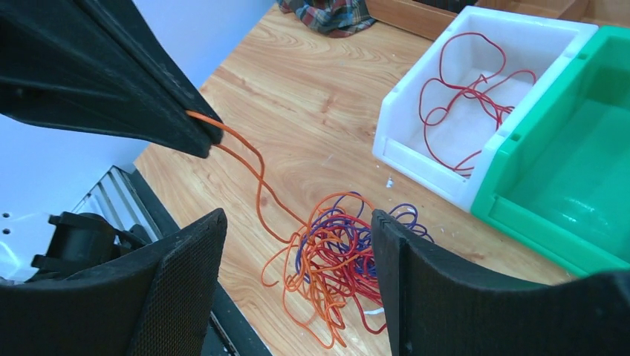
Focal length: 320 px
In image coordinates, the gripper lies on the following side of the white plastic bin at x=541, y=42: left.
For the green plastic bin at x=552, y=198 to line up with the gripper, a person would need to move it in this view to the left.
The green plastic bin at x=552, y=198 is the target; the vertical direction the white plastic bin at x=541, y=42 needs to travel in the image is down.
